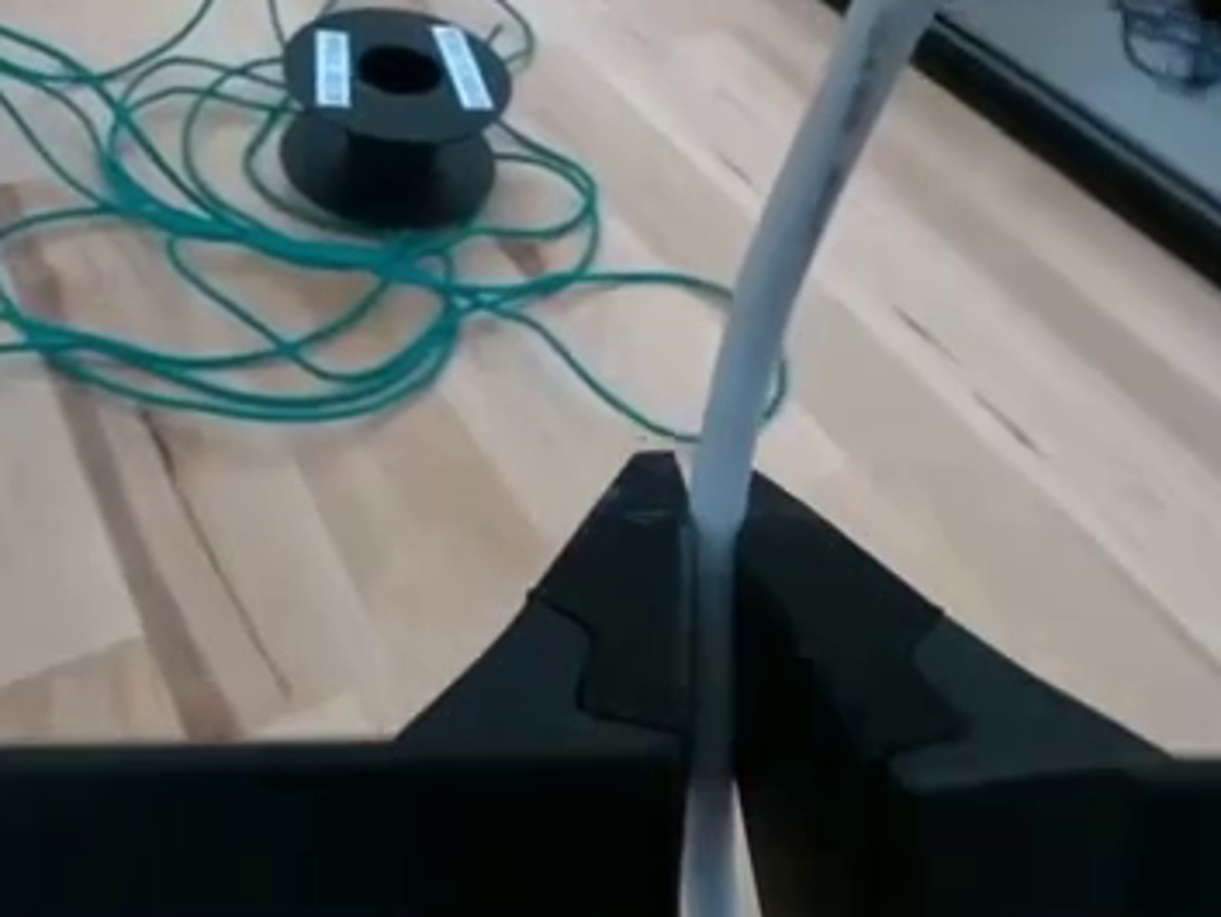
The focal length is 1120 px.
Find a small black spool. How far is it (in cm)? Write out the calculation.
Location: (396, 81)
Endpoints: (391, 227), (400, 13)
Size in pixels = √((400 - 391)² + (227 - 13)²) = 214 px
Actual size ≈ 6.9 cm
Depth = focal length · actual size / size in pixels = 1120 · 6.9 / 214 = 36.1 cm
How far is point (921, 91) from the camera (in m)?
0.467
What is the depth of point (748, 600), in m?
0.084
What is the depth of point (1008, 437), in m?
0.318
